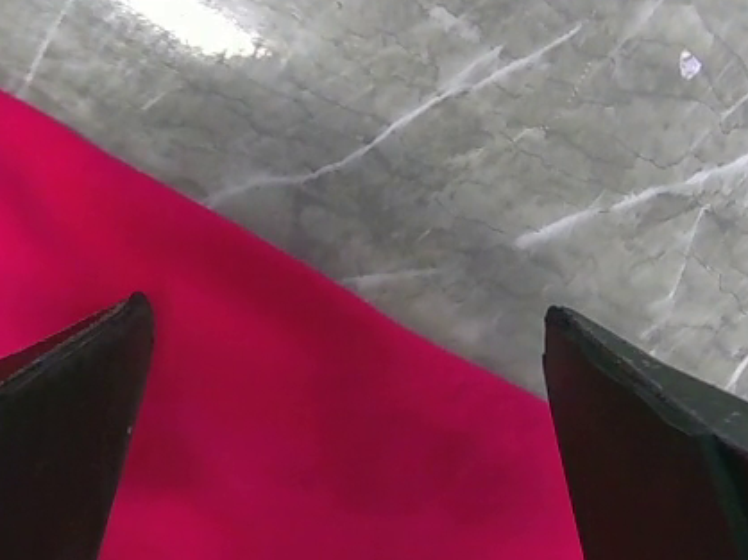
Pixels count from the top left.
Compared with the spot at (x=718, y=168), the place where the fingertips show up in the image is lower.
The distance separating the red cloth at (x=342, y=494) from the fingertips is 6.1cm.
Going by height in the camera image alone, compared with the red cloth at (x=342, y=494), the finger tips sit higher.
